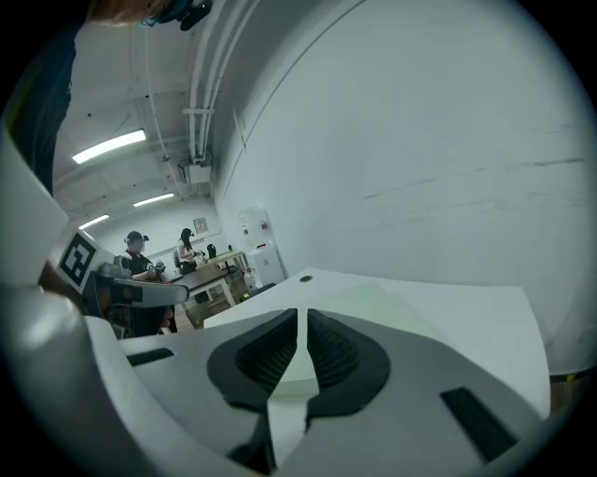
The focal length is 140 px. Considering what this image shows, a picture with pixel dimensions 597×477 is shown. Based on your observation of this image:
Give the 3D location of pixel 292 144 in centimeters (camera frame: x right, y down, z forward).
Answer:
(-5.2, -67.4, 90.0)

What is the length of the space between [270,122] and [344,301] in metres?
1.385

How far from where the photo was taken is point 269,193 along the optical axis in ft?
4.426

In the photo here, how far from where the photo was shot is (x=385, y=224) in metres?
0.596

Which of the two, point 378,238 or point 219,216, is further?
point 219,216

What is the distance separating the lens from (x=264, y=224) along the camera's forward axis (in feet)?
5.077

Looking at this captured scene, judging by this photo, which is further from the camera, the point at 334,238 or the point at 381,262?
the point at 334,238

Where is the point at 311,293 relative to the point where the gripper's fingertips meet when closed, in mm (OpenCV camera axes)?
(53, 169, 439)

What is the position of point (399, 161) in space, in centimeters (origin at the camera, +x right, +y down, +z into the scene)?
(40.6, -31.4, 46.1)

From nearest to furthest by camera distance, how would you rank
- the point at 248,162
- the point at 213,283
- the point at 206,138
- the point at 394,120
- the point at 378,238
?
the point at 394,120
the point at 378,238
the point at 213,283
the point at 248,162
the point at 206,138

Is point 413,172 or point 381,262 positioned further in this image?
point 381,262

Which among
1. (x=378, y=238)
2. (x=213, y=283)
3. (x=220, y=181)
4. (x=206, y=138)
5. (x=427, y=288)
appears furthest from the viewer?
(x=220, y=181)

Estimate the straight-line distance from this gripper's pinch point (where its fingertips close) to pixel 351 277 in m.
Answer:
0.535

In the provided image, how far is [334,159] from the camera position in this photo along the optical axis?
0.697m

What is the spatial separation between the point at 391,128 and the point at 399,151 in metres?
0.107

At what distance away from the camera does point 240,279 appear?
3.850 m

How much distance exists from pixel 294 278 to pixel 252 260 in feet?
2.903

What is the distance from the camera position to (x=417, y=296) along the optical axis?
0.324m

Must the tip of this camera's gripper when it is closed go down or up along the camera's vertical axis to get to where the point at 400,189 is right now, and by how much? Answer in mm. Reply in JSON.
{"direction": "up", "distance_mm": 258}

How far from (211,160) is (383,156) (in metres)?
3.607

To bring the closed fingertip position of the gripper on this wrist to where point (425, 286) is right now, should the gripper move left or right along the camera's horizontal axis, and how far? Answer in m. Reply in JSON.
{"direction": "right", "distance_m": 0.411}

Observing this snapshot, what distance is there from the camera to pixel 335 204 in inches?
31.21

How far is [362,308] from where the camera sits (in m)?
0.359

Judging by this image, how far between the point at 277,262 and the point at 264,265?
0.159m

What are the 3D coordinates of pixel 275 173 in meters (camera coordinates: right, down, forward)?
(-0.212, -0.574, 1.167)

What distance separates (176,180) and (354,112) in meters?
4.296

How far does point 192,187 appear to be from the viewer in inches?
150.09
